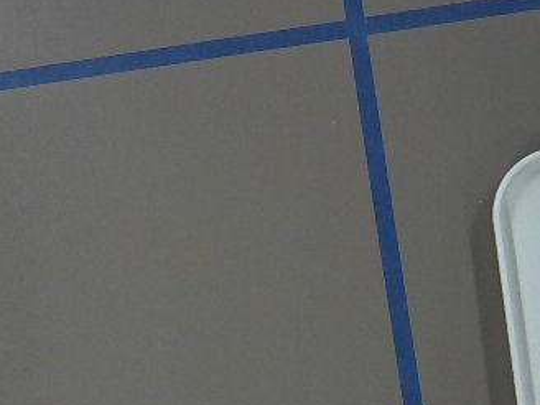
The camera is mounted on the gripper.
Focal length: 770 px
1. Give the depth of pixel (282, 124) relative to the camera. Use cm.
approx. 41.0 centimetres
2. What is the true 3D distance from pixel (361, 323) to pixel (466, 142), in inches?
approx. 4.4 inches
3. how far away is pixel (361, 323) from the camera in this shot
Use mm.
approx. 400 millimetres
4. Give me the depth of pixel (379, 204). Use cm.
approx. 40.3 centimetres
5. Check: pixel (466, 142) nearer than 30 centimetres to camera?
no
